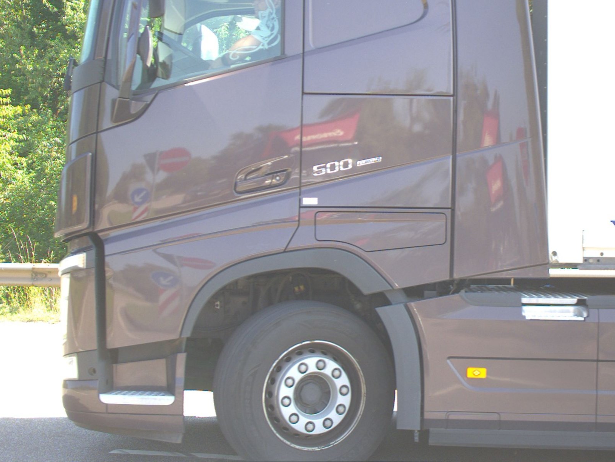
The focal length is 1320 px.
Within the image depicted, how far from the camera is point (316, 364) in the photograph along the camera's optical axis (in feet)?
23.1

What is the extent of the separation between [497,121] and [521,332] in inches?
44.4

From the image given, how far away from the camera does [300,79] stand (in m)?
7.13

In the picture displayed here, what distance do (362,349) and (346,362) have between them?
13 cm

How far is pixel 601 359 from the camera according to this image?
700cm

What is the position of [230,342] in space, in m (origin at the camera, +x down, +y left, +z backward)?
(0.68, 0.48, -8.08)

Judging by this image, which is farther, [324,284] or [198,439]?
[324,284]

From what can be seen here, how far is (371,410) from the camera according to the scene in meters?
7.15

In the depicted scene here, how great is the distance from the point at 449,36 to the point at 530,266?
1.31 m

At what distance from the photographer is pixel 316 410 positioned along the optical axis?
7043 mm

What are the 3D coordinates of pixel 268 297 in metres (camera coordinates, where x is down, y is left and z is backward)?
(0.39, 0.23, -7.75)

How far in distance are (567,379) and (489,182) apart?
45.9 inches

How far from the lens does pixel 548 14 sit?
7086 millimetres

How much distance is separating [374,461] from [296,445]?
1.49 feet

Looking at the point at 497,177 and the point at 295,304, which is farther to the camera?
the point at 295,304

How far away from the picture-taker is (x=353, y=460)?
7108mm

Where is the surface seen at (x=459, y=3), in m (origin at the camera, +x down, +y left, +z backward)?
(-1.21, -0.82, -7.06)

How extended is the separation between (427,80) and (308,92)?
65 centimetres

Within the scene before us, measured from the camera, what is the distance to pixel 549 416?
7020 mm

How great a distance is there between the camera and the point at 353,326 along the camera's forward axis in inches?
279

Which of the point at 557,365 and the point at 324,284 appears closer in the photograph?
the point at 557,365
